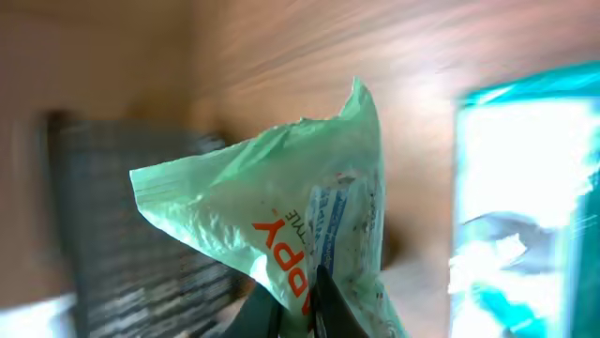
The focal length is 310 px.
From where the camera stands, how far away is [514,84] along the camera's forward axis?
17.7 centimetres

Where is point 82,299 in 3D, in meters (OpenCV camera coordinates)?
(-0.283, 0.173, 0.395)

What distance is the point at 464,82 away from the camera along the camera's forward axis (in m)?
0.20

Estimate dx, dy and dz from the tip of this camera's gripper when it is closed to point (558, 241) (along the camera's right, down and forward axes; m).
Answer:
(0.140, 0.005, 0.067)

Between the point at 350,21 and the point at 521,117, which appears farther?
the point at 350,21

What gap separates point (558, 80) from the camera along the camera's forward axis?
0.16 meters

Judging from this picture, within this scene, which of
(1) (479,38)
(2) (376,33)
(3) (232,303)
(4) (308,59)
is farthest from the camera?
(3) (232,303)

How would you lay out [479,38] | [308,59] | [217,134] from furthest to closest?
[217,134] → [308,59] → [479,38]

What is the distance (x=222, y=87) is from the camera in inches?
22.55

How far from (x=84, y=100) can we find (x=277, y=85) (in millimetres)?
510

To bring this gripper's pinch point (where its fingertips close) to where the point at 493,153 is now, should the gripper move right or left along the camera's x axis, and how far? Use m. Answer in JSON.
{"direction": "right", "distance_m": 0.123}

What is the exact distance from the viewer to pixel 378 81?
0.26m

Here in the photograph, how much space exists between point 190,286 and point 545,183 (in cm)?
49.1

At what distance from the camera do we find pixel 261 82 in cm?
44.4

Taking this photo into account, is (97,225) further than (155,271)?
No

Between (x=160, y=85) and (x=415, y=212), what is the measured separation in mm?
709

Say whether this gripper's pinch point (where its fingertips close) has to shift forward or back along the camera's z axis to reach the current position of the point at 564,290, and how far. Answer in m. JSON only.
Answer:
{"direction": "forward", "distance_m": 0.065}

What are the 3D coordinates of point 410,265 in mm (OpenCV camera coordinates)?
(92, 80, 248)

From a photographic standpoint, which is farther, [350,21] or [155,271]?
[155,271]

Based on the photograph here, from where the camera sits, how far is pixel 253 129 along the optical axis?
0.48 metres

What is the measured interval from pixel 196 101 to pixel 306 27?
1.497 ft

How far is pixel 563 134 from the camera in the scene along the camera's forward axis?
160mm

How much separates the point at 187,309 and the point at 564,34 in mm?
556

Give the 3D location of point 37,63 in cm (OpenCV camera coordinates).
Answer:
(-52.5, -21.1, 61.0)

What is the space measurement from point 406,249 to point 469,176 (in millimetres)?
81

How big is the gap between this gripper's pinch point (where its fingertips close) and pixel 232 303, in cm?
52.1

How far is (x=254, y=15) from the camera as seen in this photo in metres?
0.45
